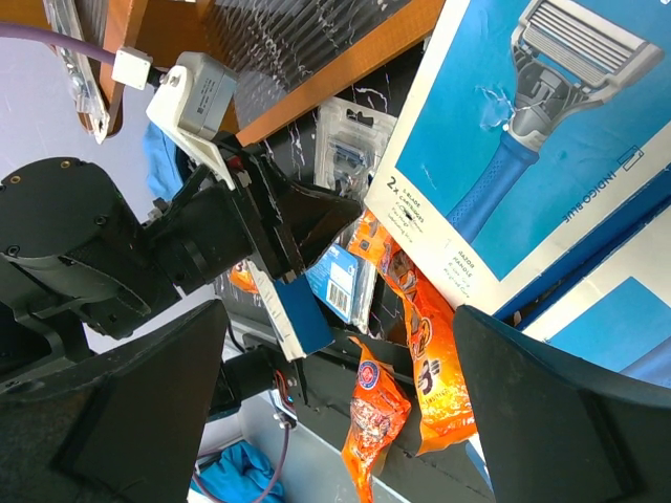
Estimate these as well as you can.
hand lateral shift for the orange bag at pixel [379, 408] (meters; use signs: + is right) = 0.04
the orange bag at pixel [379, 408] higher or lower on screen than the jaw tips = lower
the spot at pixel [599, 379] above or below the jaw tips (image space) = below
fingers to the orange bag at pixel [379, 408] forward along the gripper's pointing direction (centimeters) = 5
